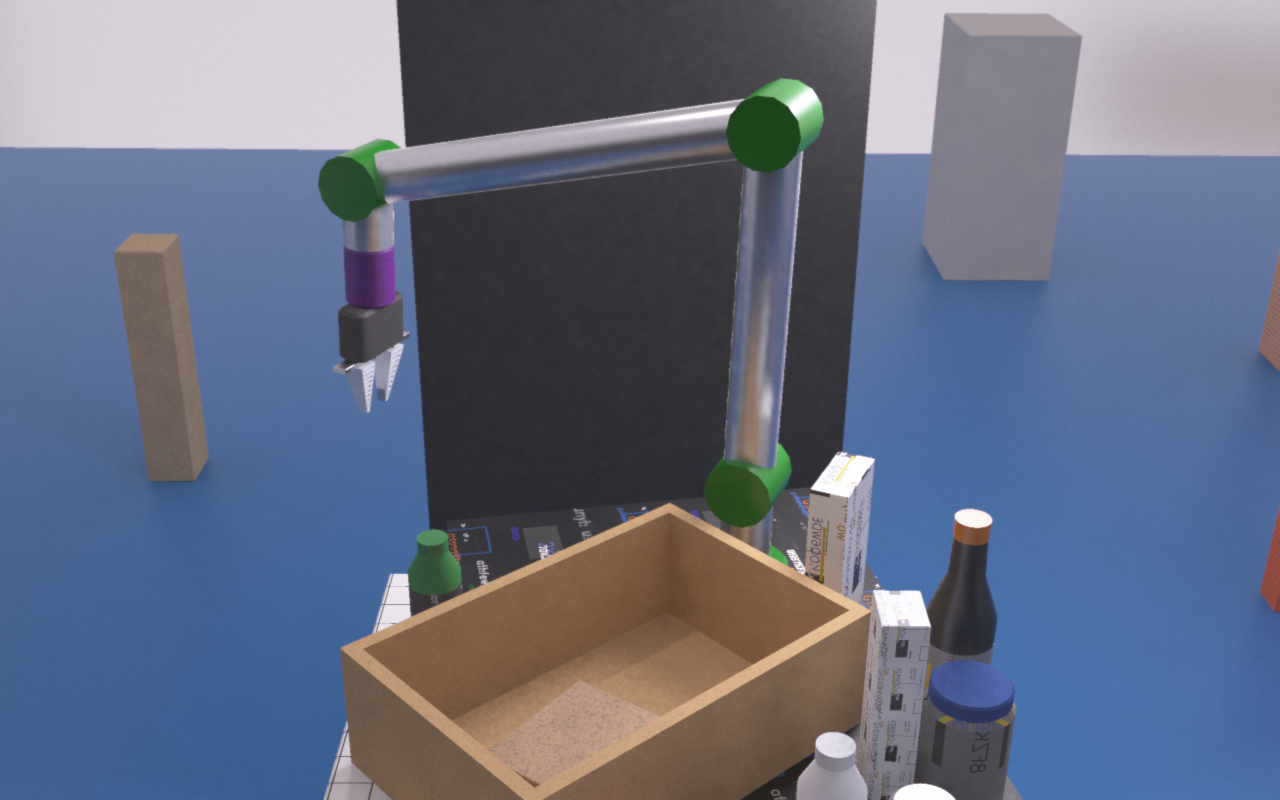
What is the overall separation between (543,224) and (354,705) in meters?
0.71

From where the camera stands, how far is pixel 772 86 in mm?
1279

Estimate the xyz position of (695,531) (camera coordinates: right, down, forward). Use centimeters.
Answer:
(5.4, 12.8, 138.1)

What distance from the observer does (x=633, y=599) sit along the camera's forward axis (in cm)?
141.0

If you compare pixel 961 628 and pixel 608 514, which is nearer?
pixel 961 628

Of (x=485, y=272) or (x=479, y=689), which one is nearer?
(x=479, y=689)

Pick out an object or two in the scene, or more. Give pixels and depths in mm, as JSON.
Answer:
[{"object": "box", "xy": [893, 691], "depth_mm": 1111}]

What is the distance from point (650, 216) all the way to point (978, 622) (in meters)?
0.72

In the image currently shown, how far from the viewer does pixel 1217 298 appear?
13.997 ft

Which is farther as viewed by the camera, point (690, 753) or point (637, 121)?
point (637, 121)

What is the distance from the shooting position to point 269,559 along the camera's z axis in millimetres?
2863

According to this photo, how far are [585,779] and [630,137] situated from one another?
594mm

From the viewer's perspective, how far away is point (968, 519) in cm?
117.2

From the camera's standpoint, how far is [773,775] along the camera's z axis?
4.015ft

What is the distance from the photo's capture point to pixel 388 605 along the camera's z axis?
1.47 meters

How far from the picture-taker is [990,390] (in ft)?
11.95

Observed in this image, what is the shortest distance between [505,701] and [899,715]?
385 millimetres

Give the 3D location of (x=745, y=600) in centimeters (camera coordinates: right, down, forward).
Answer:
(10.1, 19.2, 135.3)
